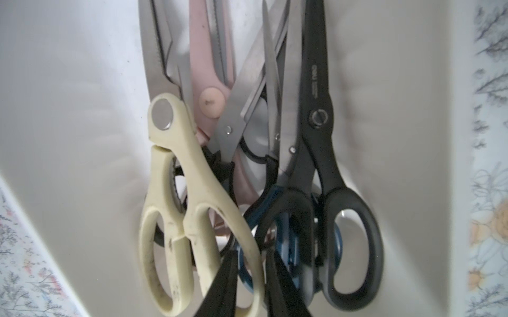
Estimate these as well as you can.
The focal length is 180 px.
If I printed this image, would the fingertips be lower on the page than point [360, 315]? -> no
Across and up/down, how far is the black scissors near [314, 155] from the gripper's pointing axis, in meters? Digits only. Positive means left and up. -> [-0.033, 0.047]
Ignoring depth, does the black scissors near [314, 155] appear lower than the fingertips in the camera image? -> no
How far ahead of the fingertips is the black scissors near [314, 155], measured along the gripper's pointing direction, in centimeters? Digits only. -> 2.3
